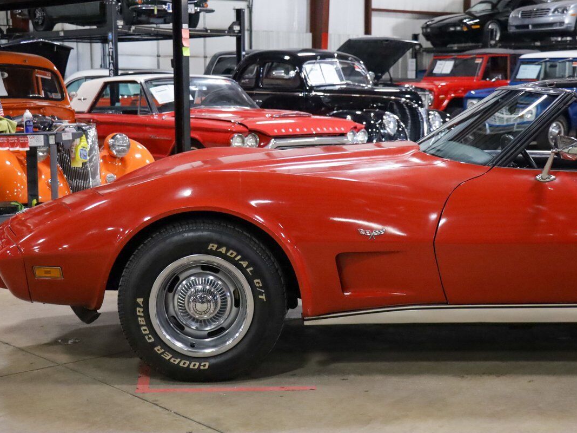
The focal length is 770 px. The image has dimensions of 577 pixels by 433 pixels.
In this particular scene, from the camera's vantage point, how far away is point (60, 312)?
4.50m

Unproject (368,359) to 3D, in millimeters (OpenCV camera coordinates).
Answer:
(376, 672, 3626)

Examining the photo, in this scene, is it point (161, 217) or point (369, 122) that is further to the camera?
point (369, 122)

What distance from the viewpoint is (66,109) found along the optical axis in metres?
7.70

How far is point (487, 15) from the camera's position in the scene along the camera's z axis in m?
19.6

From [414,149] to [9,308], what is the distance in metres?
2.59

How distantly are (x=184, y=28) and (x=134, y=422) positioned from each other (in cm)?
396

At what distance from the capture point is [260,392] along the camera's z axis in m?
3.21

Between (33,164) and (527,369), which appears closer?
(527,369)

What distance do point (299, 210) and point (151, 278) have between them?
675 millimetres

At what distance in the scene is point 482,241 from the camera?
10.4ft

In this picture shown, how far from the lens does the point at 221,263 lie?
3.20 metres

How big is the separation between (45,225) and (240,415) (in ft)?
3.81

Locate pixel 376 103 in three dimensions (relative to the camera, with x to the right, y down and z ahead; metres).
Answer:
(1.11, -1.44, 9.82)

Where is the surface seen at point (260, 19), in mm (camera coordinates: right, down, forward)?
(-810, -5767, 22584)

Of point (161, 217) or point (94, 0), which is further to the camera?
point (94, 0)

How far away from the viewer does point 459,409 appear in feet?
9.94

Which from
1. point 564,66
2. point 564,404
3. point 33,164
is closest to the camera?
point 564,404

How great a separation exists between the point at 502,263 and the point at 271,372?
111 cm

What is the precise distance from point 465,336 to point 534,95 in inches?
50.5

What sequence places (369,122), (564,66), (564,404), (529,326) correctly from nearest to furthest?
(564,404) < (529,326) < (369,122) < (564,66)

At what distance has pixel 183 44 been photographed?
6.16 meters

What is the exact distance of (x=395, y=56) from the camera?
14260mm
